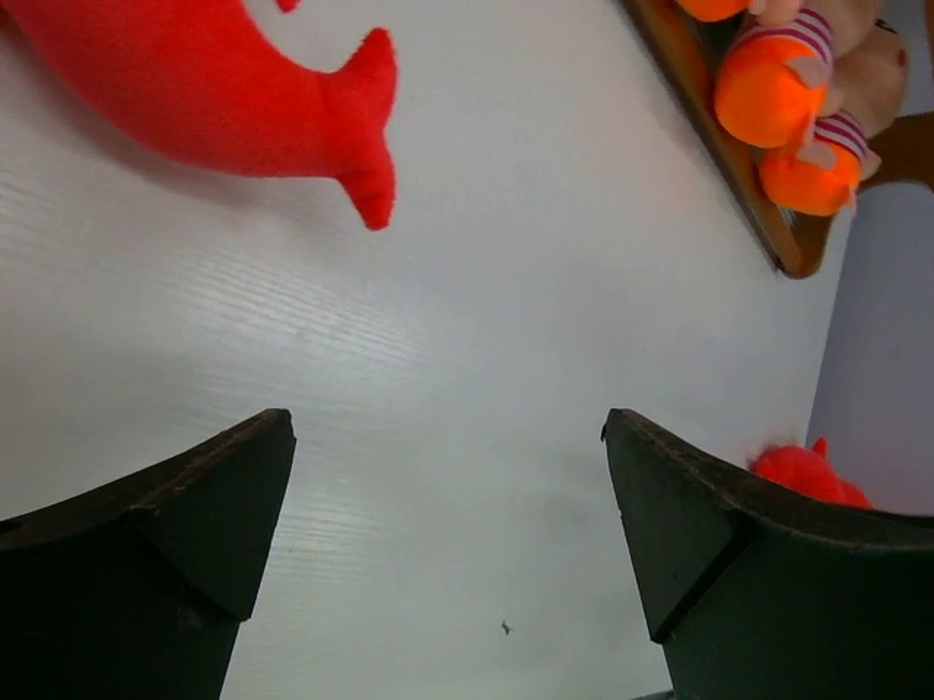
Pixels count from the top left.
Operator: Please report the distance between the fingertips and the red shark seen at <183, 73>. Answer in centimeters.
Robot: 12.2 cm
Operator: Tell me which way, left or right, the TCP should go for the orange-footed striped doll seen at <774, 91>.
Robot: Right
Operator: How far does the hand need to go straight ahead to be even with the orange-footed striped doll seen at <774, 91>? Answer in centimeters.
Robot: 29.8 cm
